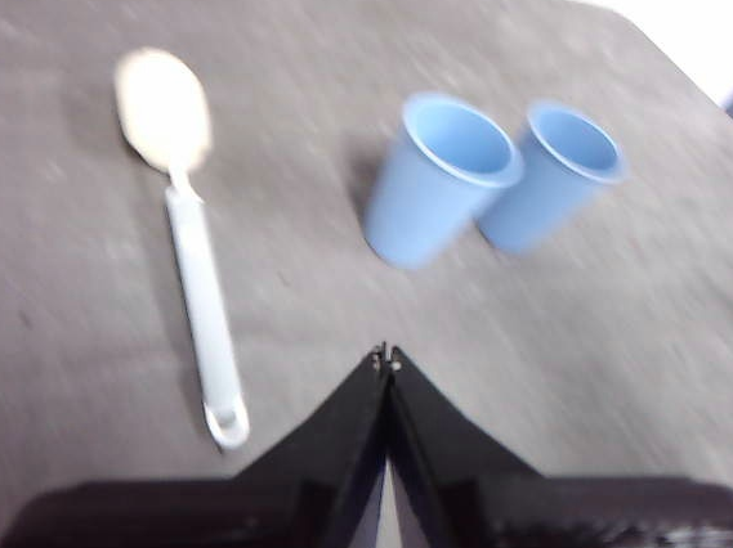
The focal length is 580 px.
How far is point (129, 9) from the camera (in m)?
0.512
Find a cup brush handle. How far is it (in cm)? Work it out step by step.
Position in the image: (226, 412)
Edge pixels: (190, 319), (224, 312)
Span in the image = √((224 - 190)² + (319 - 312)²) = 35 px
True span ≈ 1.9 cm
Depth = focal length × true span / span in the image = 580 × 1.9 / 35 = 31.5 cm
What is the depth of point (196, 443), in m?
0.298
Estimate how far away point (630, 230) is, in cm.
60.9
